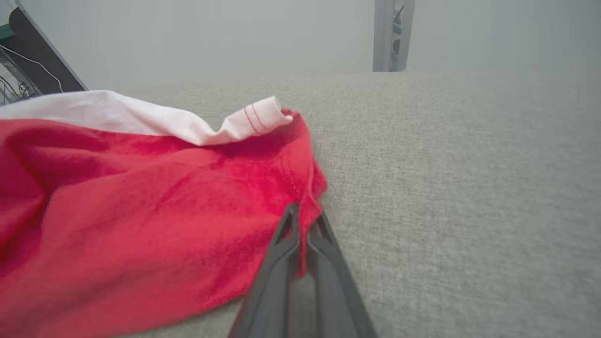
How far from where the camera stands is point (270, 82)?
0.788 ft

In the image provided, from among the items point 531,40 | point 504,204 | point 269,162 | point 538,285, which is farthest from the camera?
point 531,40

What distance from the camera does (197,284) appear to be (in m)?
0.087

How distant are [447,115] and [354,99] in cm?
6.6

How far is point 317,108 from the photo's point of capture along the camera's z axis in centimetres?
17.9

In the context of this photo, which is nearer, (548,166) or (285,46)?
(548,166)

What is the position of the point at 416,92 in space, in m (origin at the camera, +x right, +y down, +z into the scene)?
(0.088, -0.070, 0.172)

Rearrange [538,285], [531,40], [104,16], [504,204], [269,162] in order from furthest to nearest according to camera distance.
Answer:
[104,16]
[531,40]
[269,162]
[504,204]
[538,285]

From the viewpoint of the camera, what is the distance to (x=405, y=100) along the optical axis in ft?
0.548

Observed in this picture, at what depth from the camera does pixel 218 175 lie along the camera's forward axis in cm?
12.0

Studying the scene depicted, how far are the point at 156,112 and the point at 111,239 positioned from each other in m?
0.082

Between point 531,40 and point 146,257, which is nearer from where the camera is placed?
point 146,257

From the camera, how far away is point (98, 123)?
0.480 ft

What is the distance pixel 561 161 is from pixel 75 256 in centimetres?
22.2

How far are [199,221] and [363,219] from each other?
0.236ft

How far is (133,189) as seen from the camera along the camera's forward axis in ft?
0.359

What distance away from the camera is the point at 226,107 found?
0.698 ft

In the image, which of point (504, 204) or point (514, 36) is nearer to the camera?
point (504, 204)

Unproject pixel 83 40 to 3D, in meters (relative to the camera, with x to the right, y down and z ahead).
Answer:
(-0.649, -0.441, 0.666)

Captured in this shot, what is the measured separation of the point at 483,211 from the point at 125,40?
87.4cm

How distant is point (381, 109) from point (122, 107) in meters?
0.171

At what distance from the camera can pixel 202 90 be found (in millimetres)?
259

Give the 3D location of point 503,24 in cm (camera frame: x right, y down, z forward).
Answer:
(34.5, -27.4, 37.3)
